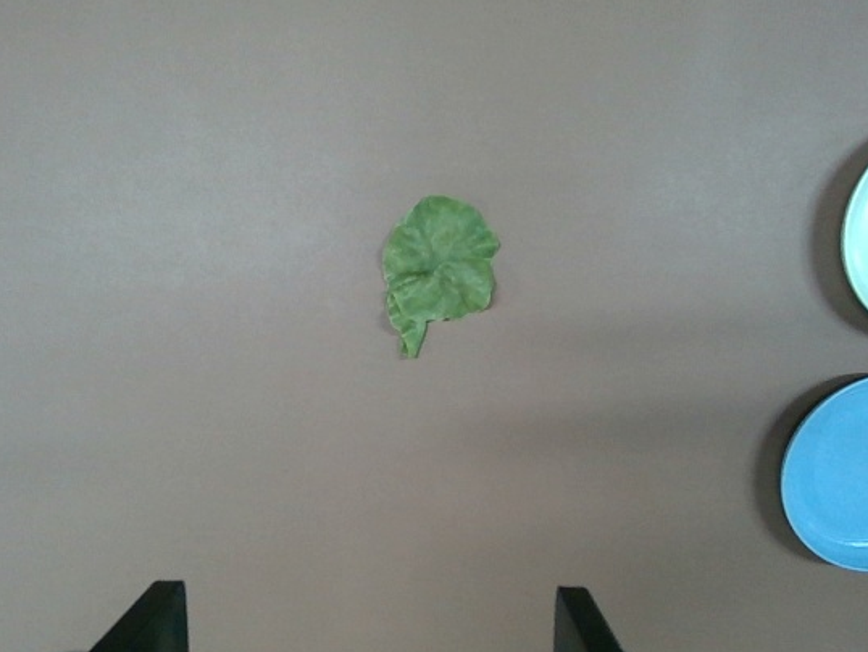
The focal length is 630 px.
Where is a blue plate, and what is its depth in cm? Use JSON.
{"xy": [852, 463], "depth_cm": 60.1}
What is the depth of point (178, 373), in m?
0.600
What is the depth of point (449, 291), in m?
0.572
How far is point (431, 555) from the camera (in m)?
0.632
